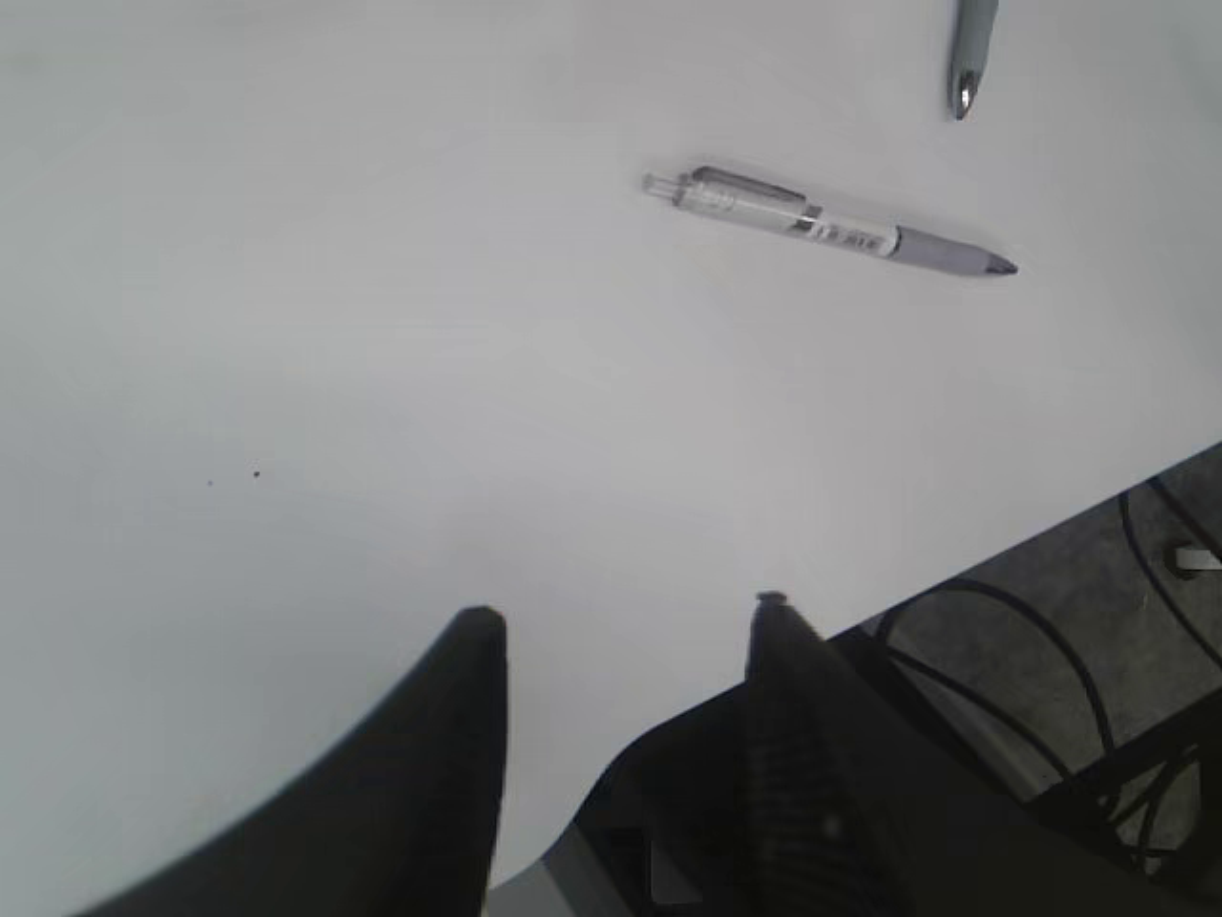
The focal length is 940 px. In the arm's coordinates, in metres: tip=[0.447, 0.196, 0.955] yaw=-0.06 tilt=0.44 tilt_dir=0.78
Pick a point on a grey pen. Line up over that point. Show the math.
Grey pen: at (711, 191)
Spot straight below the gripper: (445, 498)
Offset right in the image ≈ 0.087 m
Offset up in the image ≈ 0.101 m
Image right, in the arm's axes = (cos(yaw), sin(yaw)) = (cos(-0.06), sin(-0.06)) = (0.998, -0.060)
Image up, in the arm's axes = (-sin(yaw), cos(yaw)) = (0.060, 0.998)
Move = offset right · image right + offset up · image up = 0.087 · (0.998, -0.060) + 0.101 · (0.060, 0.998) = (0.093, 0.096) m
Goal = tip + move = (0.447, 0.196) + (0.093, 0.096) = (0.540, 0.292) m
Length of the move = √(0.093² + 0.096²) = 0.134 m
Already lined up (within 0.02 m)? 0.134 ≥ 0.02, so no
